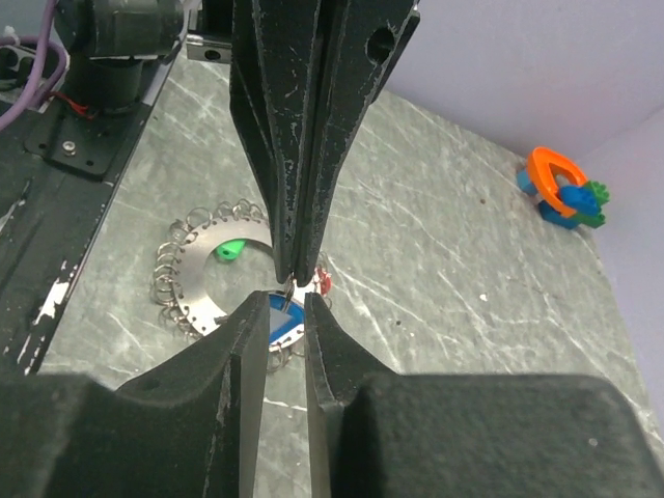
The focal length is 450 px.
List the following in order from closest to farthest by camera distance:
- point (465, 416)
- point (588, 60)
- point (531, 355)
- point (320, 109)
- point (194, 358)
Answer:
1. point (465, 416)
2. point (194, 358)
3. point (320, 109)
4. point (531, 355)
5. point (588, 60)

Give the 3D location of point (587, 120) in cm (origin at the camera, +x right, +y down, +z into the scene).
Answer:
(43.6, -21.9, 79.5)

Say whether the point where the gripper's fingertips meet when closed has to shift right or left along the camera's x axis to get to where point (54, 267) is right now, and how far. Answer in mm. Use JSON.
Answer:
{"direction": "left", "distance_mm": 202}

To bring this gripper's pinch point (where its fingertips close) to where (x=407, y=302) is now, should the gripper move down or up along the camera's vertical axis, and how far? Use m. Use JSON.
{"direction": "down", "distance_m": 0.041}

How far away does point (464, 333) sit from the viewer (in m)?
0.52

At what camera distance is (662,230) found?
0.69 m

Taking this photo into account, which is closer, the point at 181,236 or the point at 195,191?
the point at 181,236

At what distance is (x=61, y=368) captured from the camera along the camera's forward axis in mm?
309

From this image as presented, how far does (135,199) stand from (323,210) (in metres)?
0.32

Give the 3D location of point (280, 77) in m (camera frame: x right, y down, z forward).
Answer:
(-0.014, -0.048, 0.124)

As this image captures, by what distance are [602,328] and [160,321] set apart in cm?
60.2

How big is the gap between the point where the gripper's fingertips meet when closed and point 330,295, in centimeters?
31.2

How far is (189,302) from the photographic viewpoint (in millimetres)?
374

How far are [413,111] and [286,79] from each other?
62.7cm

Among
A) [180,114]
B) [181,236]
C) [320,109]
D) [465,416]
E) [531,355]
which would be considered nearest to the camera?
[465,416]

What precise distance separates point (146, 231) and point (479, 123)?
0.63 metres

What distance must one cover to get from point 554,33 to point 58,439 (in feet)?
2.60

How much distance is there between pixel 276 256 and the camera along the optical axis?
158 millimetres

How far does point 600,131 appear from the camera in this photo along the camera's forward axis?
31.91 inches

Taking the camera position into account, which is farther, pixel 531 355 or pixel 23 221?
pixel 531 355

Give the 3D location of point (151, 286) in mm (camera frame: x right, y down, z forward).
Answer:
(-153, 32, 371)

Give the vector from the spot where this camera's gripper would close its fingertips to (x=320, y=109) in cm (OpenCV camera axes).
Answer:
(1.2, -5.9, -1.7)

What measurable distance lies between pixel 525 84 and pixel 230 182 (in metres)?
0.53

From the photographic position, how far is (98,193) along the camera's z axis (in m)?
0.39

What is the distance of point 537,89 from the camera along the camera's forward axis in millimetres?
748

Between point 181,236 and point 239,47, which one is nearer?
point 239,47

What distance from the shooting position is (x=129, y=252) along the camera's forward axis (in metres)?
0.38
